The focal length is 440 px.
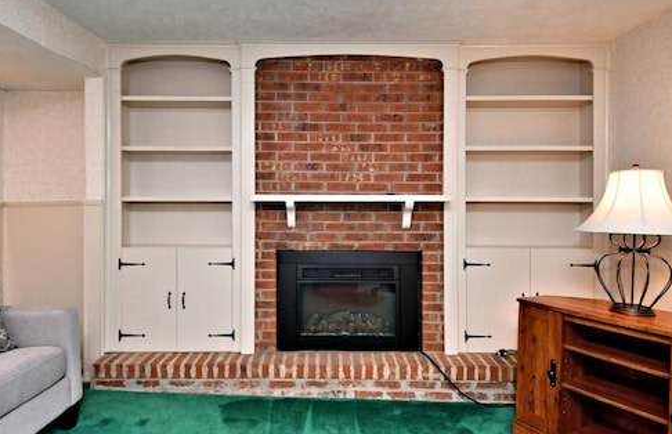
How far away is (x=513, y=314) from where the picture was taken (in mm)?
2920

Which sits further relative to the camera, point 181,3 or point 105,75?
point 105,75

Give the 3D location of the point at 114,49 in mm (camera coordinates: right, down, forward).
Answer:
(-1443, -1096, 2940)

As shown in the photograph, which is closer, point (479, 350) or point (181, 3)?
point (181, 3)

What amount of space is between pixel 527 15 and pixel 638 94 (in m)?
0.83

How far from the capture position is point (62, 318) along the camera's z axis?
7.59 feet

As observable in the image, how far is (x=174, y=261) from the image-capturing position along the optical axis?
299 centimetres

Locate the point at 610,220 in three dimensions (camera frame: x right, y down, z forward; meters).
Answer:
(1.25, 0.02, 1.99)

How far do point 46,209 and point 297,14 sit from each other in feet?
7.25

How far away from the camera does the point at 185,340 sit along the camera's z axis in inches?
118

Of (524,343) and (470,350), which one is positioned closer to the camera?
(524,343)

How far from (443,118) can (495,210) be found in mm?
782

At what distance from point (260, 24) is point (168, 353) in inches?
85.3

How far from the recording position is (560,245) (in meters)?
3.08

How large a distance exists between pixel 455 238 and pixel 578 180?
104 cm

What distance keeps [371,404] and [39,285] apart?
2.43 m

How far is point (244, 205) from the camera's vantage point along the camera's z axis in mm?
2934

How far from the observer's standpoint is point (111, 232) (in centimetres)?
298

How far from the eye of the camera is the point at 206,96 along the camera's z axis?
3.13 m

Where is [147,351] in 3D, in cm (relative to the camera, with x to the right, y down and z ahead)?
(-125, 89, 300)

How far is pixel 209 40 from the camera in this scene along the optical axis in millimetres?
2861
